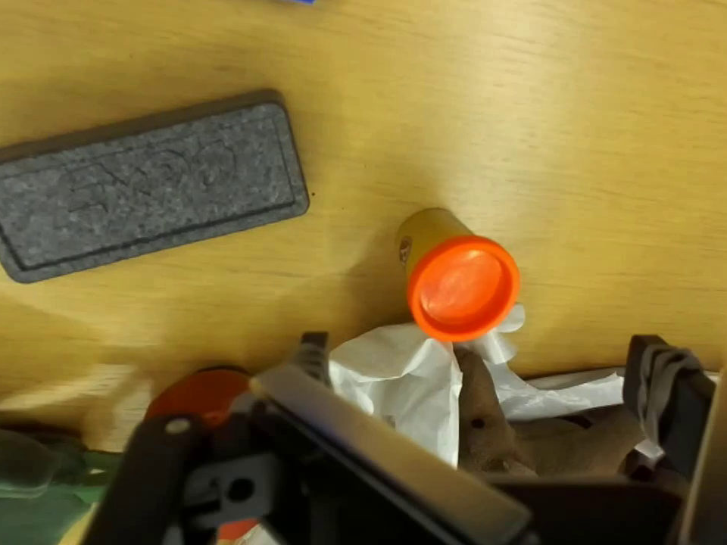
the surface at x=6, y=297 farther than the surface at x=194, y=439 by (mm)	165
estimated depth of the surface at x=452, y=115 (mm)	264
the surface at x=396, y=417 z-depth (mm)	273
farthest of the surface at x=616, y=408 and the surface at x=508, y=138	surface at x=616, y=408
